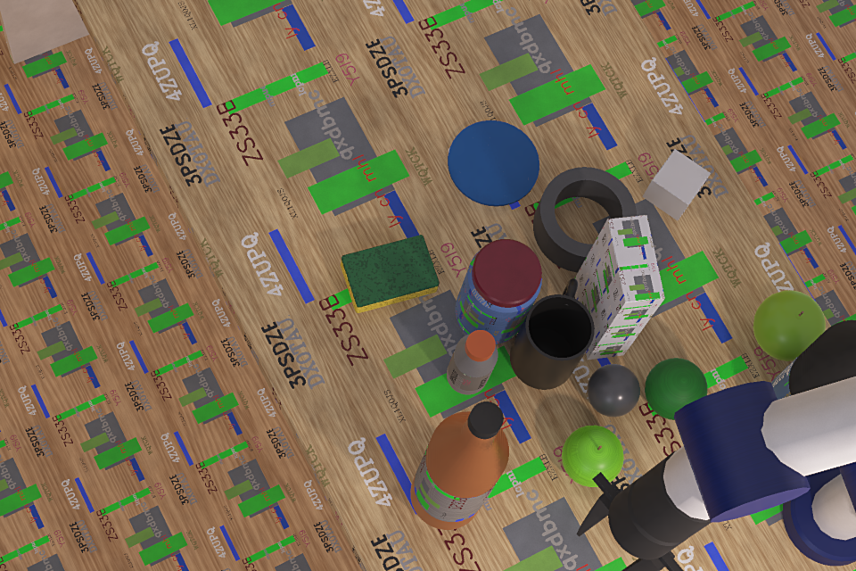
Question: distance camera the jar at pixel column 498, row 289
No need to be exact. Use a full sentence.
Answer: The image puts the jar at pixel column 498, row 289 at a depth of 1.7 m.

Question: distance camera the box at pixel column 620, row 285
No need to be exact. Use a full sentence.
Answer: The image puts the box at pixel column 620, row 285 at a depth of 1.6 m.

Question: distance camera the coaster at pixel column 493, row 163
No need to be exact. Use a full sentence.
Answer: The image puts the coaster at pixel column 493, row 163 at a depth of 1.9 m.

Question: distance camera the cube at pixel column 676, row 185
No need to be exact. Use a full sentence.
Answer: The image puts the cube at pixel column 676, row 185 at a depth of 1.8 m.

